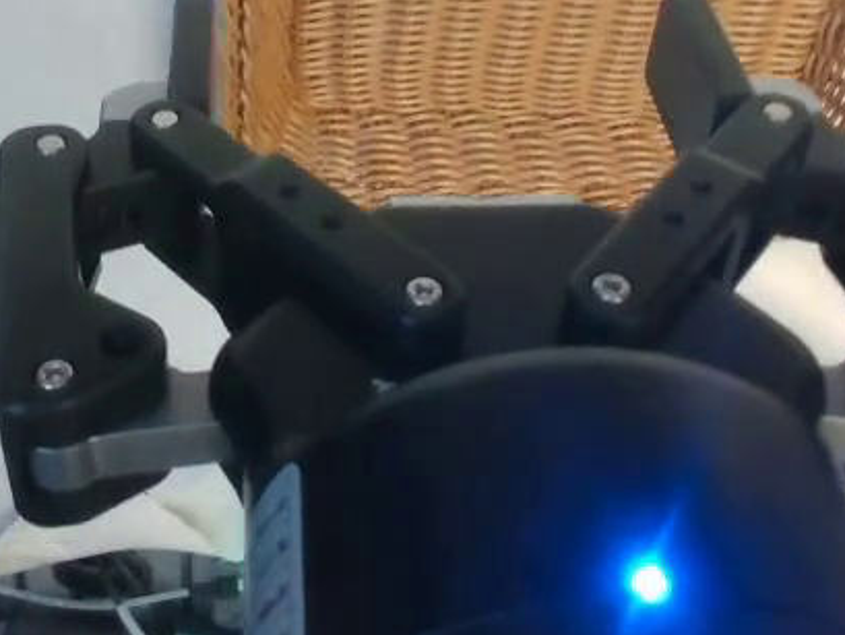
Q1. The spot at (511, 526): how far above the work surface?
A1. Its height is 41.6 centimeters.

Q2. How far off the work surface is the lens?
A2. The camera is at 47.5 centimeters.

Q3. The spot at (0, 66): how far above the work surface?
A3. Its height is 0.0 centimeters.

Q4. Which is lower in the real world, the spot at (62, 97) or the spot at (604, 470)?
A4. It's the spot at (62, 97).

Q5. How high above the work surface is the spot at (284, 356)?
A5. It's 38.5 centimeters up.

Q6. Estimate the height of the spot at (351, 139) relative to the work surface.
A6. Its height is 2.1 centimeters.

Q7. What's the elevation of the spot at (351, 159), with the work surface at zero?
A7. Its height is 3.1 centimeters.

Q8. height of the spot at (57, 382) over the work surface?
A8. Its height is 38.6 centimeters.

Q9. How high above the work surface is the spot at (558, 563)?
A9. Its height is 41.9 centimeters.

